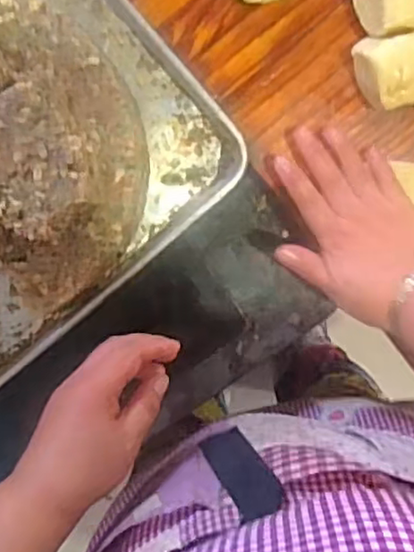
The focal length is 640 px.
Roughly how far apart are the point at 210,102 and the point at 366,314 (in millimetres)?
218

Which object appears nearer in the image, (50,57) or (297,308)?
(50,57)

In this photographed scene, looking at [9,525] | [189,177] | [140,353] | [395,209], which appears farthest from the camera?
[189,177]

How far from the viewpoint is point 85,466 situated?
16.68 inches

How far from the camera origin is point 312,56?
534 mm

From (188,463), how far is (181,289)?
7.89 inches

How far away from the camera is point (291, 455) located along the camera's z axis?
1.393 ft

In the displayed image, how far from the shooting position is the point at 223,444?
18.18 inches

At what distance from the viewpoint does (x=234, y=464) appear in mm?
436

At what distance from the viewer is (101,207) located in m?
0.538

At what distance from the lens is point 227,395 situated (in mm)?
1340

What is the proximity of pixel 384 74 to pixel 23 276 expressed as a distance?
33.7 centimetres

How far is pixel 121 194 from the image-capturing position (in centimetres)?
53.2

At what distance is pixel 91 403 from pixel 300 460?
5.62 inches

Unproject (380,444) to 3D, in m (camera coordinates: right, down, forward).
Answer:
(0.141, 0.137, 0.527)

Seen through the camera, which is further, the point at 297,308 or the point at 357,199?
the point at 297,308

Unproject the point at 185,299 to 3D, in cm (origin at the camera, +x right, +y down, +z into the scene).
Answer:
(-2.1, 2.3, 63.1)

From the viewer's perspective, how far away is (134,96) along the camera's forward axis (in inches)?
22.82

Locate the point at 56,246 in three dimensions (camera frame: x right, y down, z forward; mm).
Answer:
(-128, -25, 539)

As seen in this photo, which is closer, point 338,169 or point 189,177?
point 338,169

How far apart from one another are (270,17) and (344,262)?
218 mm

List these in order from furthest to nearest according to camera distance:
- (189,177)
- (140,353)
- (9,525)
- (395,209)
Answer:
1. (189,177)
2. (395,209)
3. (140,353)
4. (9,525)
